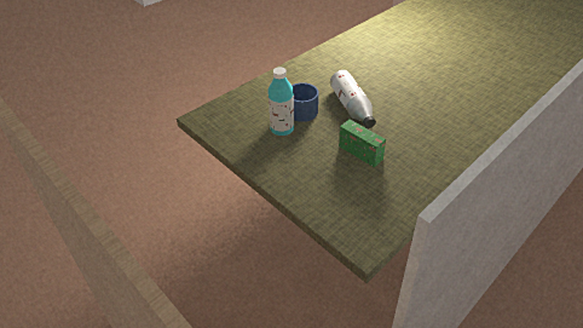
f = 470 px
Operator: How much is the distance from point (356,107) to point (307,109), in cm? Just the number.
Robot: 12.4
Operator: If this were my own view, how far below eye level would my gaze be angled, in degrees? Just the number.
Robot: 45
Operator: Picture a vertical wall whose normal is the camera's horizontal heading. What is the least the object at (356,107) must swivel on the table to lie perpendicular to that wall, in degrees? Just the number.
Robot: 16
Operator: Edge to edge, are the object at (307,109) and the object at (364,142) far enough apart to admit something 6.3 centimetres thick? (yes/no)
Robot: yes
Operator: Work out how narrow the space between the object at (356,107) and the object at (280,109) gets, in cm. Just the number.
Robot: 14.2
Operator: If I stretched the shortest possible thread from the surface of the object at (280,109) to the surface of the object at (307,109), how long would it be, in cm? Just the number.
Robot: 1.2
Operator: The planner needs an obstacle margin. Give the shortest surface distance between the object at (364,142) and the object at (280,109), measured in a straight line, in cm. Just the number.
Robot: 12.9
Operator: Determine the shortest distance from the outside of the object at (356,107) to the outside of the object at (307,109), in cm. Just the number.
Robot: 6.0
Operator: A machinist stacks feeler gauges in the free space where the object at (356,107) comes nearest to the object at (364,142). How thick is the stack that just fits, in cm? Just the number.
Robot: 4.2
